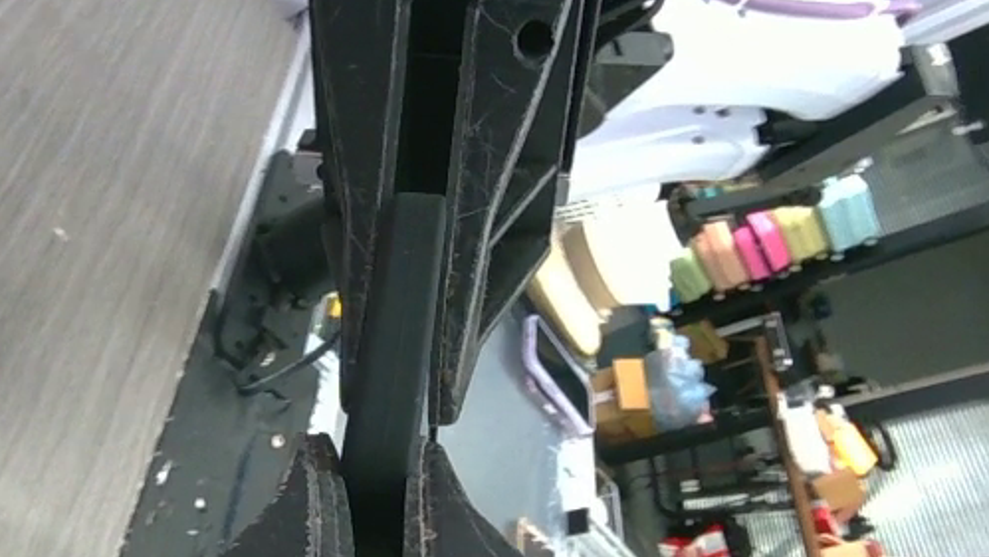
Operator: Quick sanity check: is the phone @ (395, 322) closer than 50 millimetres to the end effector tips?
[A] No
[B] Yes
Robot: [B] Yes
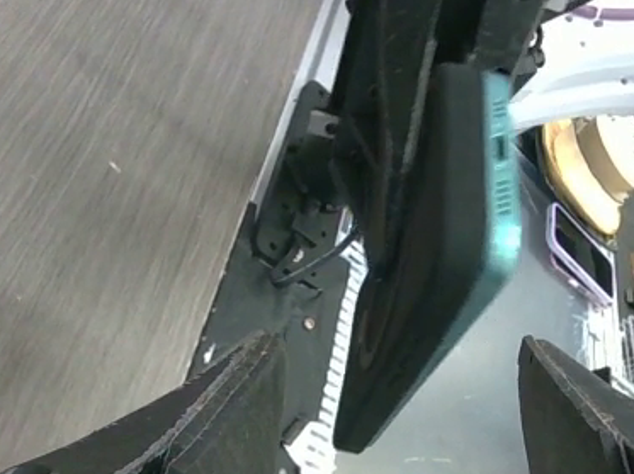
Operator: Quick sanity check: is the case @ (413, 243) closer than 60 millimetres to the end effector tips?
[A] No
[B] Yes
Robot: [B] Yes
